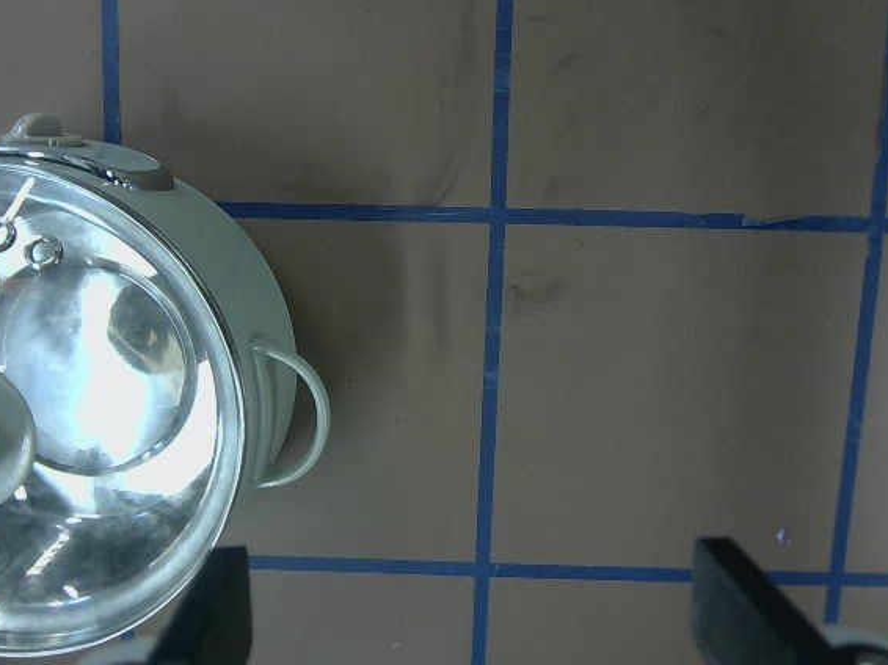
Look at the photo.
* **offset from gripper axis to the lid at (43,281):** Left: 21.9 cm and up: 3.9 cm.
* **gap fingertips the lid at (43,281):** 33.5 cm.
